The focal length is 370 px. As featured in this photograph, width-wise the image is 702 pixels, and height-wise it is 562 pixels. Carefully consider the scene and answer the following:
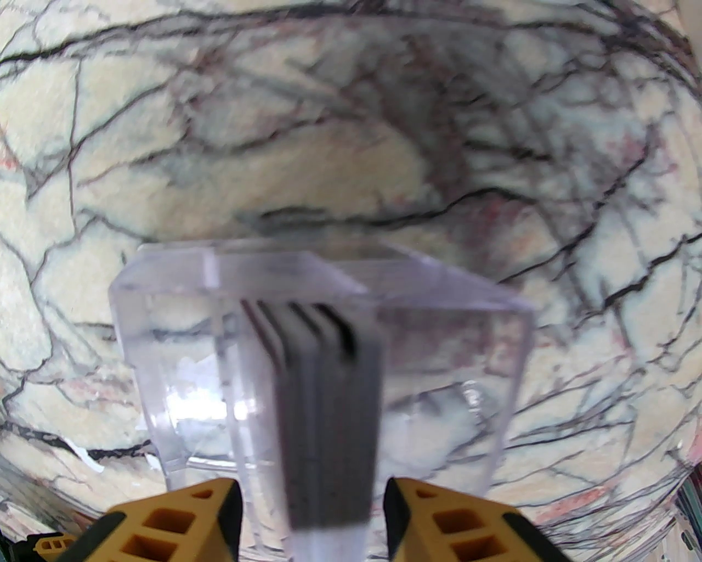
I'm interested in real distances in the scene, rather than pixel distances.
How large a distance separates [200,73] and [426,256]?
0.10 meters

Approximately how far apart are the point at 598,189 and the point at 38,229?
0.807 ft

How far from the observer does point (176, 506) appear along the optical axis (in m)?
0.07

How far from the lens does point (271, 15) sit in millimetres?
104

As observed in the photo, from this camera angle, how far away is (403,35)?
0.10 m

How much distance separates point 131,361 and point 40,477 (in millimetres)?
175

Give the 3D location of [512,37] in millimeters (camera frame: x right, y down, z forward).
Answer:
(75, -95, 100)

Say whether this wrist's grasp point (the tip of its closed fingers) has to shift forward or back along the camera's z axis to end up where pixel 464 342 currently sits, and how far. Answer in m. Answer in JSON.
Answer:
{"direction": "forward", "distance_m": 0.043}

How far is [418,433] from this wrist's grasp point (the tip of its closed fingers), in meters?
0.07

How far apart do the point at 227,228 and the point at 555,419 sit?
0.17 meters

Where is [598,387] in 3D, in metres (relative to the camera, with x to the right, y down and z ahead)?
(0.142, 0.052, 0.136)

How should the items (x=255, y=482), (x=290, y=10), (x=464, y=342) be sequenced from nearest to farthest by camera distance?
(x=290, y=10) → (x=464, y=342) → (x=255, y=482)

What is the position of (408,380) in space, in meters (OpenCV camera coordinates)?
(0.036, 0.038, 0.138)

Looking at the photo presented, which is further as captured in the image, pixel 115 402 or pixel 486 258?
pixel 115 402

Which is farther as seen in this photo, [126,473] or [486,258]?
[126,473]

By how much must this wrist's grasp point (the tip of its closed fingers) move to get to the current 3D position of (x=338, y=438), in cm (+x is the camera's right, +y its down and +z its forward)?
(0.2, -1.7, -2.0)

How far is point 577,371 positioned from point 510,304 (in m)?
0.06

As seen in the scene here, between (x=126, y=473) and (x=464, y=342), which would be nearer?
(x=464, y=342)

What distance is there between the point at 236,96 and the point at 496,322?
0.13m

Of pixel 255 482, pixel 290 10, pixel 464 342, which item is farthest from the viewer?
pixel 255 482

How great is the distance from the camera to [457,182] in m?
0.12

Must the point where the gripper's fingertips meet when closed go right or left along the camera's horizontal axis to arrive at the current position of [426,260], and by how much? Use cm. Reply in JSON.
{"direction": "right", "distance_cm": 3.6}

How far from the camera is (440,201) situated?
120 mm

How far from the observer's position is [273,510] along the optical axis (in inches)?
6.44

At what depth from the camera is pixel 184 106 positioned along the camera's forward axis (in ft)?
0.38

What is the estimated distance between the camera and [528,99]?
0.350 ft

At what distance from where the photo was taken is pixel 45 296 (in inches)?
5.47
